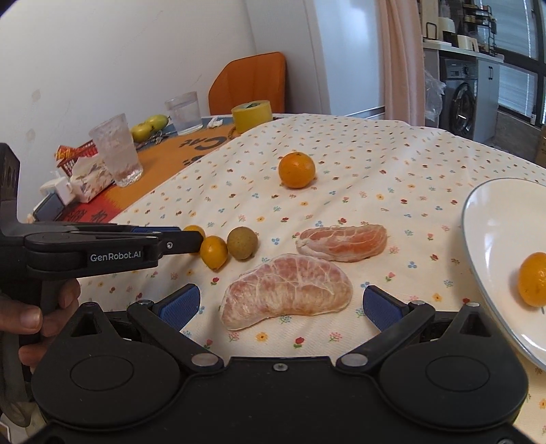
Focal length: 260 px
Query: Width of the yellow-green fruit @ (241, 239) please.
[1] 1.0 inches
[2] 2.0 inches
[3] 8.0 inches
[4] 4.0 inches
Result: [1]
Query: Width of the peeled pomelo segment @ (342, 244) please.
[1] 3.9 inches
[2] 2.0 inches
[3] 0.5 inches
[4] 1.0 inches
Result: [4]
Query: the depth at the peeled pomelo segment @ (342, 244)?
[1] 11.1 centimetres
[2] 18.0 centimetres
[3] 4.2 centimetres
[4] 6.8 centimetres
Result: [2]
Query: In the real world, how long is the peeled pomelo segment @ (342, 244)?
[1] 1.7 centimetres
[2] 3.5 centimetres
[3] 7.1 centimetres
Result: [3]
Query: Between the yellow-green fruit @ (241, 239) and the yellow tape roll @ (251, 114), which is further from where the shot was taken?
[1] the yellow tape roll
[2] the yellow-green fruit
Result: [1]
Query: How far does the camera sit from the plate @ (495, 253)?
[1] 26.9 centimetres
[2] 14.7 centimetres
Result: [2]
